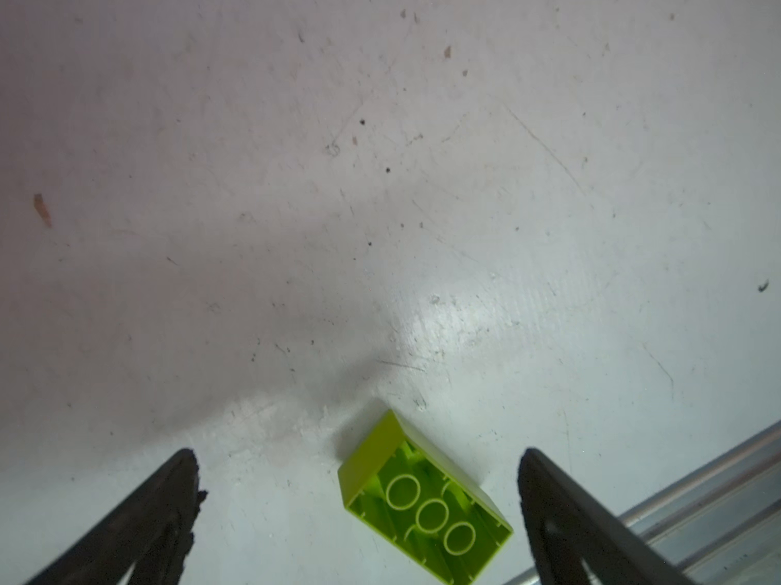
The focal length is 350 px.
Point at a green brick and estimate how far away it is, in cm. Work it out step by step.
Pixel: (408, 491)
Opposite edges: (357, 448), (488, 561)
Apparent size = sqrt((488 - 357)^2 + (561 - 448)^2) = 173 px
Physical size ≈ 6.5 cm
Depth = focal length * physical size / apparent size = 350 * 6.5 / 173 = 13.2 cm
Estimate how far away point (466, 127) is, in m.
0.13
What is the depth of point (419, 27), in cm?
12.5
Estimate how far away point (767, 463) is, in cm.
19.2
